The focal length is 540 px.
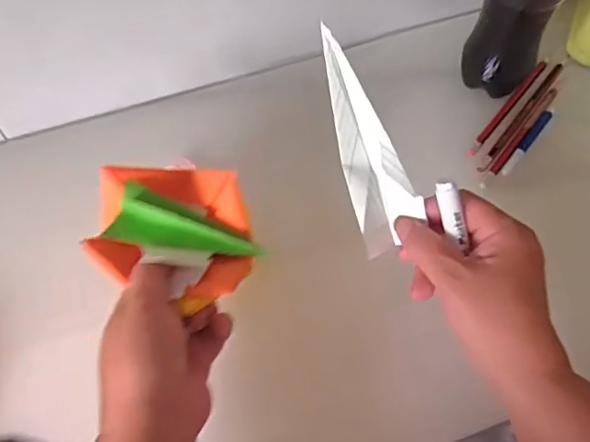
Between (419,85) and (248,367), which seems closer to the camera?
(248,367)

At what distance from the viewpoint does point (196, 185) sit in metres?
0.354

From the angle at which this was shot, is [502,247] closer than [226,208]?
Yes

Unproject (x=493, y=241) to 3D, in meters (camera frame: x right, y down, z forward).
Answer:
(0.110, 0.011, 0.299)

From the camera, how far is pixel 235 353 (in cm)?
41.1

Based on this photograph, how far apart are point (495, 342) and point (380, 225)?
0.096 m

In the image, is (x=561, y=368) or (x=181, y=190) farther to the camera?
(x=181, y=190)

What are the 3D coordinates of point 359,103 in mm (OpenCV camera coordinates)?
(39, -72, 330)

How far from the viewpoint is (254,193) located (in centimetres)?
44.3

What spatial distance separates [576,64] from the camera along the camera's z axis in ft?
1.623

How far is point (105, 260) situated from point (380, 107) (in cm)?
31.3

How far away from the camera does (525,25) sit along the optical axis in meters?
0.405

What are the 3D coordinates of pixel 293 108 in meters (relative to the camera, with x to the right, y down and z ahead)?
(-0.001, -0.094, 0.451)

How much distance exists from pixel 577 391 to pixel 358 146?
179 mm

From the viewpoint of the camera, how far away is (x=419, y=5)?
49.6 cm

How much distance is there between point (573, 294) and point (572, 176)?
122 mm

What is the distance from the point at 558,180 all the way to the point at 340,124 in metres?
0.312

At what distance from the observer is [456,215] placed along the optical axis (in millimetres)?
308

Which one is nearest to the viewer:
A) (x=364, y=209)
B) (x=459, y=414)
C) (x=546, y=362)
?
(x=546, y=362)

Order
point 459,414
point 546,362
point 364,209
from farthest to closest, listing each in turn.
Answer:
point 459,414
point 364,209
point 546,362

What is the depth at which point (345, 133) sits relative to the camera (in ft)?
1.091

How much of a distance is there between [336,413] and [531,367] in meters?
0.175

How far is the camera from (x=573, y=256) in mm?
547
